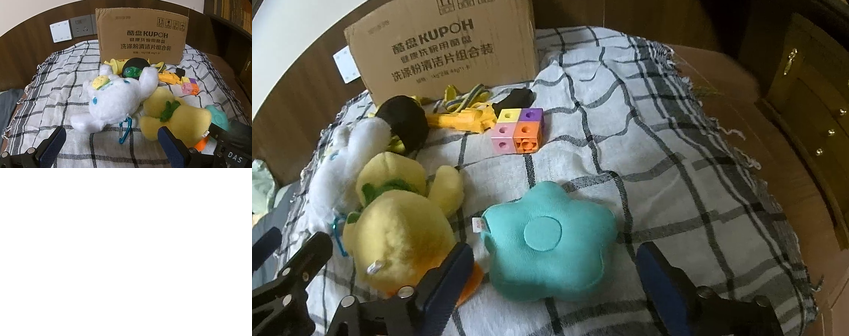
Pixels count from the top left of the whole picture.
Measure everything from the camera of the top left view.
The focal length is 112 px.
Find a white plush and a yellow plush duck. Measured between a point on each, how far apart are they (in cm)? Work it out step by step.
White plush: pixel (115, 95), depth ~ 14.1 cm
Yellow plush duck: pixel (182, 116), depth ~ 11.9 cm
Difference across the image ~ 8.8 cm
Depth difference = 14.1 - 11.9 = 2.2 cm
Total distance = sqrt(difference across the image**2 + depth difference**2) = sqrt(8.8**2 + 2.2**2) = 9.1 cm
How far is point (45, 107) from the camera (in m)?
0.209
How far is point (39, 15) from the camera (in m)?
0.303
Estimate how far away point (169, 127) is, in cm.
12.4
